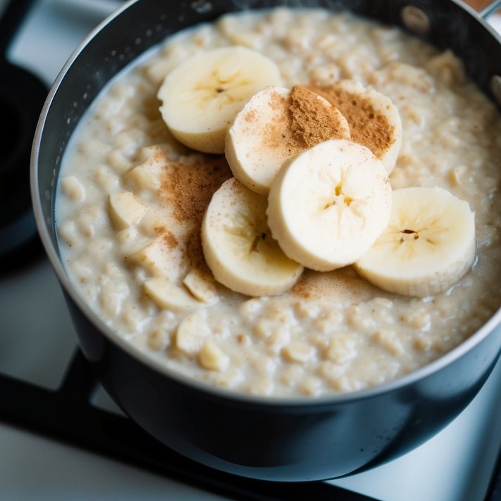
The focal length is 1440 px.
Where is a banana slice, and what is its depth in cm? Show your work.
Position in the image: (330, 204)
Opposite edges: (292, 257), (368, 149)
Apparent size = √((368 − 292)² + (257 − 149)²) = 132 px
Physical size ≈ 4.0 cm
Distance from the camera = focal length × physical size / apparent size = 1440 × 4.0 / 132 = 43.6 cm
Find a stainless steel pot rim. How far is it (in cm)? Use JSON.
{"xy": [334, 395], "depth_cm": 37.8}
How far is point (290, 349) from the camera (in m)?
0.43
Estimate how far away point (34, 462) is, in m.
0.45
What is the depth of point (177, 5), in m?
0.50
